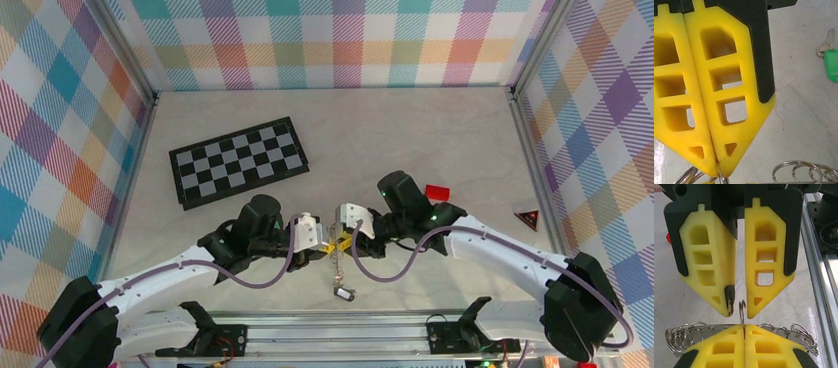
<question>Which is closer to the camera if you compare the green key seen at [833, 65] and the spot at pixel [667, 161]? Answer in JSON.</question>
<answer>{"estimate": "spot at pixel [667, 161]"}</answer>
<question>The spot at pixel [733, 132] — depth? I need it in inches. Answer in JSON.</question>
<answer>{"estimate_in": 3.4}</answer>
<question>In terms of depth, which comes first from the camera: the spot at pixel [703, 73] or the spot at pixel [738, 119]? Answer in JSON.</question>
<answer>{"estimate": "spot at pixel [703, 73]"}</answer>
